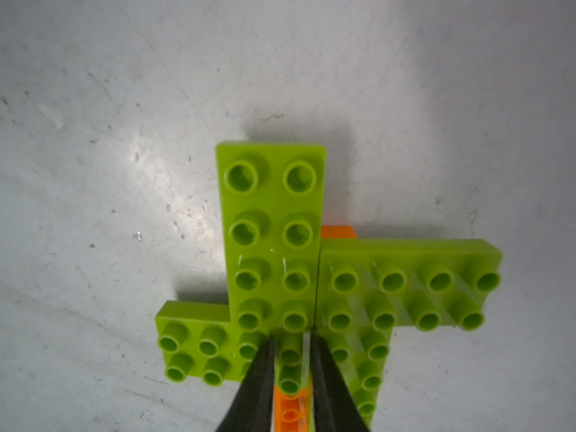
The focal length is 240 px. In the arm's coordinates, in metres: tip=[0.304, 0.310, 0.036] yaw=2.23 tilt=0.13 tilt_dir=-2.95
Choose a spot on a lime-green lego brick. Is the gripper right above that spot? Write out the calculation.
Lime-green lego brick: at (270, 177)
Where the gripper would land: (295, 354)
Gap right in the picture ~ -0.008 m
Gap up in the picture ~ 0.067 m
Picture right, in the arm's axes = (cos(yaw), sin(yaw)) = (cos(2.23), sin(2.23)) = (-0.612, 0.790)
Picture up, in the arm's axes = (-sin(yaw), cos(yaw)) = (-0.790, -0.612)
Move = gap right * picture right + gap up * picture up = -0.008 * (-0.612, 0.790) + 0.067 * (-0.790, -0.612) = (-0.048, -0.047) m
New position = tip + move = (0.304, 0.310) + (-0.048, -0.047) = (0.256, 0.263) m
Length of the move = sqrt((-0.048)**2 + (-0.047)**2) = 0.067 m
Lined up (within 0.02 m)? 0.067 >= 0.02, so no
